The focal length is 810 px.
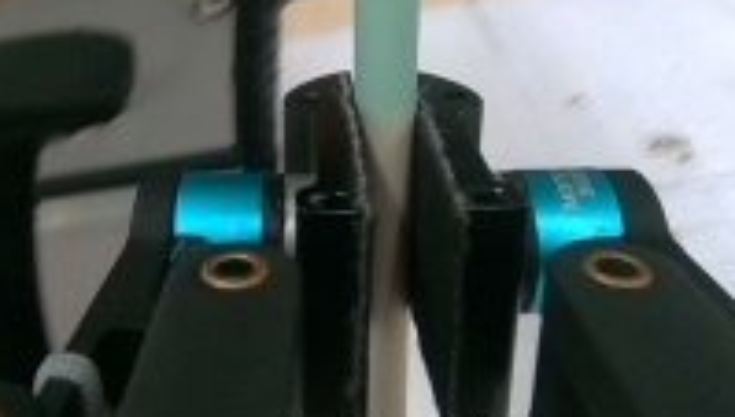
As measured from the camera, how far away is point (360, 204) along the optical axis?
0.082m

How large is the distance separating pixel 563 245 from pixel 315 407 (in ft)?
0.097

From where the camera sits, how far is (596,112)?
380mm

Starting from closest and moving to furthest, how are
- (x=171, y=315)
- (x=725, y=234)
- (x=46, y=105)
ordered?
(x=171, y=315) < (x=725, y=234) < (x=46, y=105)

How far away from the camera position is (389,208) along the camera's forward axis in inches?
4.06

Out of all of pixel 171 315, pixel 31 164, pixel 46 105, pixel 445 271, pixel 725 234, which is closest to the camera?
pixel 171 315

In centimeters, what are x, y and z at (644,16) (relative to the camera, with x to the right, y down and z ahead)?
(15.0, -10.5, 44.3)

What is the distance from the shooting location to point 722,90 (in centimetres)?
38.0

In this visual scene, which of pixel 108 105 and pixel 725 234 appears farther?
pixel 108 105

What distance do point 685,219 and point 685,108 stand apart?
77 millimetres

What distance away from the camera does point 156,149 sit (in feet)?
5.374

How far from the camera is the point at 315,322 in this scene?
8.2 cm

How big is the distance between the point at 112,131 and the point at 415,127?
172.2 centimetres

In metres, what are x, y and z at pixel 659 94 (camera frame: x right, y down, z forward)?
(0.135, -0.054, 0.384)

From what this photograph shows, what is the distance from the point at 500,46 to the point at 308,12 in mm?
138

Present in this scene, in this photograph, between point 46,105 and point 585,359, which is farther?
point 46,105

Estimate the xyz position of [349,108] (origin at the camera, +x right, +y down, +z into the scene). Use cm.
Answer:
(-0.2, -1.3, 10.1)

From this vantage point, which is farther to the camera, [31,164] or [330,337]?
[31,164]

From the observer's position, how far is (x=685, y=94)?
38.1 centimetres

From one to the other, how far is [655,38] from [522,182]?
369mm

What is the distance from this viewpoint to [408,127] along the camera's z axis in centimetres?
10.2

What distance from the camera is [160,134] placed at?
1.680m

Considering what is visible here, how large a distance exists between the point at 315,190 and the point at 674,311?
0.118ft
